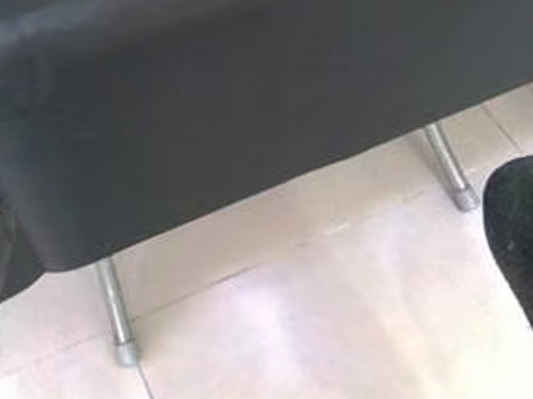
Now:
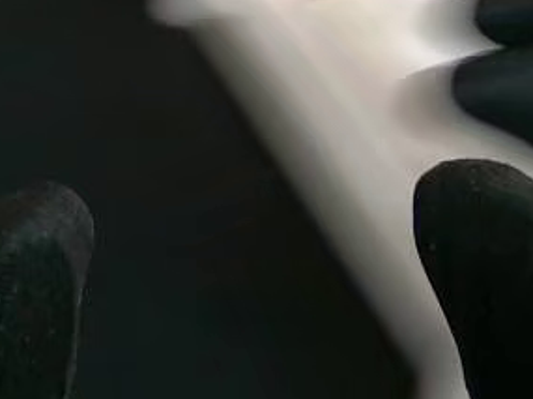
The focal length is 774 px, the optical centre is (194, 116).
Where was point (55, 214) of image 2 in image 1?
on the gripper
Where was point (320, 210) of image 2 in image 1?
out of view
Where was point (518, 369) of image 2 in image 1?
on the gripper
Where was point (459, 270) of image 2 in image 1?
on the gripper
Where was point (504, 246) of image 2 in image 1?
on the gripper
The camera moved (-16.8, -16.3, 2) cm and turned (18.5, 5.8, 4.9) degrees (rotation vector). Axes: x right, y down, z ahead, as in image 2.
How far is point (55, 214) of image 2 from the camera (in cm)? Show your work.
In image 1: it moves with the camera, so can't triangulate
Depth ≈ 9.2 cm
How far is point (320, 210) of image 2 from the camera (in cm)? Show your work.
In image 1: out of view, so can't triangulate
Depth ≈ 38.9 cm
